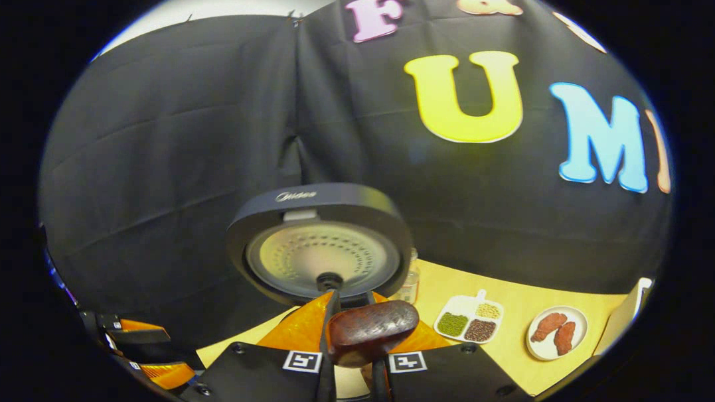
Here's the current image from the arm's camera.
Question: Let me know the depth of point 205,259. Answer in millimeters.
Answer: 750 millimeters.

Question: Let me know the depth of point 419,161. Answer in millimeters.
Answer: 642 millimeters.

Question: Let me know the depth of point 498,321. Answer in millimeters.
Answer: 350 millimeters.

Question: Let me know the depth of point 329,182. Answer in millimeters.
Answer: 881 millimeters.

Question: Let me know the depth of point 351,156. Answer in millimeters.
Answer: 796 millimeters.

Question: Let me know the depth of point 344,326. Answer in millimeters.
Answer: 69 millimeters.

